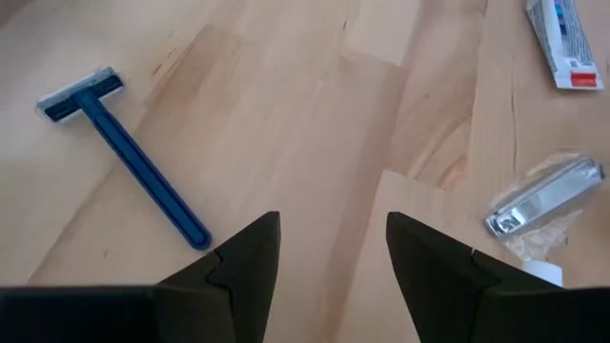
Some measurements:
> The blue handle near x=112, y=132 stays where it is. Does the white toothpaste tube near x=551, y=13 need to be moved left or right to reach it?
Left.
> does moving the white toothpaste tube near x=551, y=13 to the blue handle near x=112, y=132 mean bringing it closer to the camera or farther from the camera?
Closer.
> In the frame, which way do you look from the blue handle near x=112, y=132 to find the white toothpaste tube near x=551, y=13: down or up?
Up.
